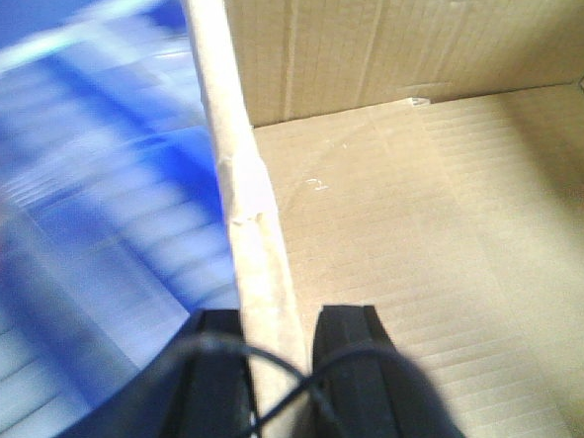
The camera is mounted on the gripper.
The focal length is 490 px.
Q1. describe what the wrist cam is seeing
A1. Two dark gripper fingers straddle the wall of an open cardboard box, with a blurry blue and whitish area off to the left.

Q2. Give me the range from the camera to the surface at (358, 2).
A2. 28.0cm.

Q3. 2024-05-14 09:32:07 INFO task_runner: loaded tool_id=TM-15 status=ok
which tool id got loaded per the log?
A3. TM-15

Q4. Compute the depth of the carton at pixel (415, 231) in camera coordinates.
A4. 33.0cm.

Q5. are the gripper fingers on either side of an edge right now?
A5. Yes, there's a dark finger on each side of the edge.

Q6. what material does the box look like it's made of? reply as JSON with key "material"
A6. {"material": "cardboard"}

